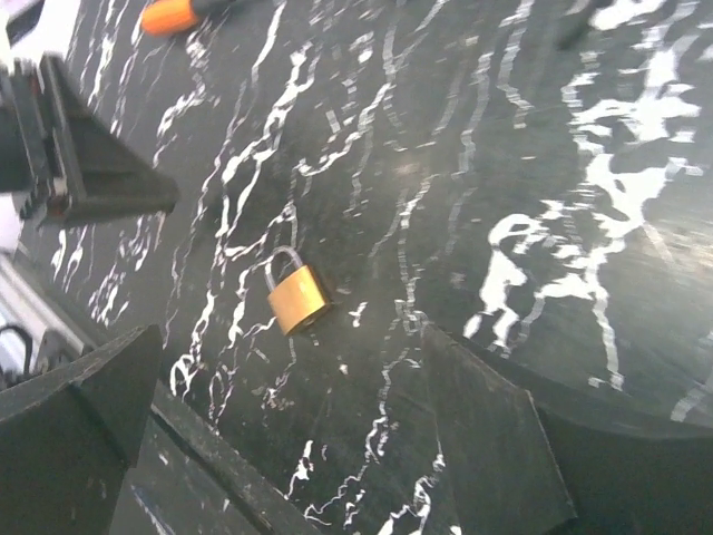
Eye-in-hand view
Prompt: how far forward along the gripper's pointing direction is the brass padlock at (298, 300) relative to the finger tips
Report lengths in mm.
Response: About 101 mm.

